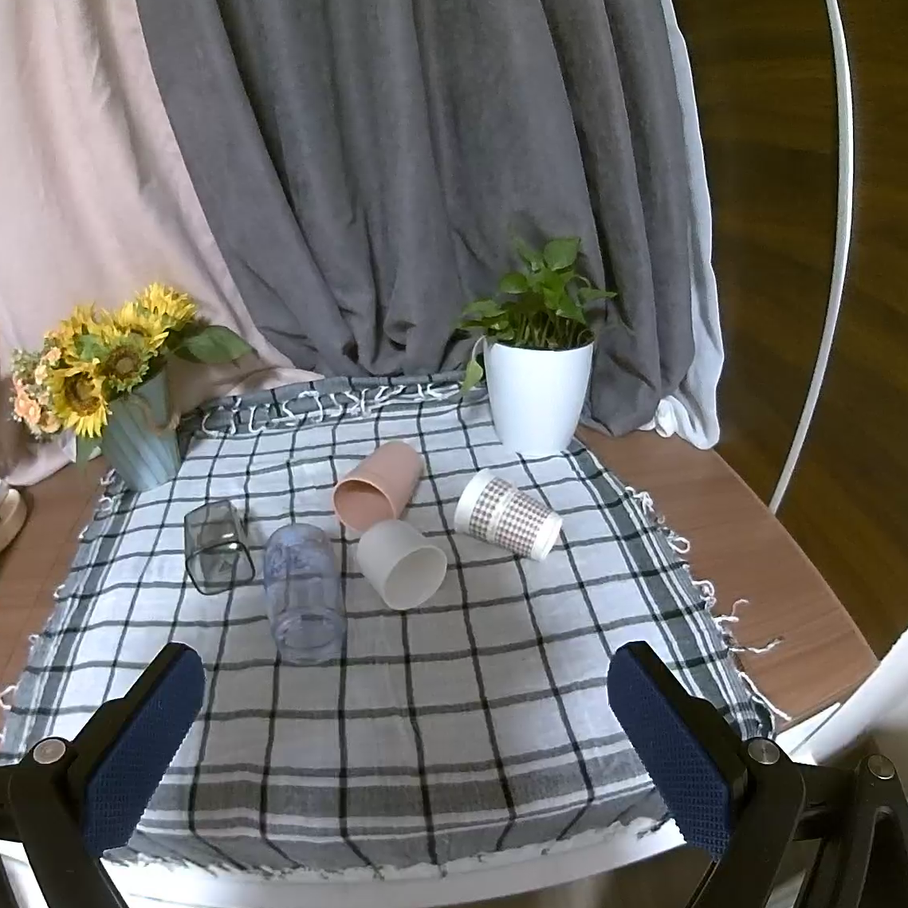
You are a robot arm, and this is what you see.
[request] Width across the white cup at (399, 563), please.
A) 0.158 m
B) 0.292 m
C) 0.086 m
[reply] C) 0.086 m
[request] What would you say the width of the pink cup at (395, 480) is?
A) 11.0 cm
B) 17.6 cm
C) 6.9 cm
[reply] C) 6.9 cm
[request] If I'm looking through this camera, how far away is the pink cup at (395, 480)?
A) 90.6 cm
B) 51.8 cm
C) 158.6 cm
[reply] B) 51.8 cm
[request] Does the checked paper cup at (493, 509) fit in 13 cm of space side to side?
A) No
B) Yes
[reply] B) Yes
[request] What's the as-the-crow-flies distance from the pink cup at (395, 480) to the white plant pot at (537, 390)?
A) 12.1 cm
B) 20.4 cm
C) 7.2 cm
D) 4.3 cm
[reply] B) 20.4 cm
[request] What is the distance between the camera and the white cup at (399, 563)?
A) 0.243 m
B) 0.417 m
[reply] B) 0.417 m
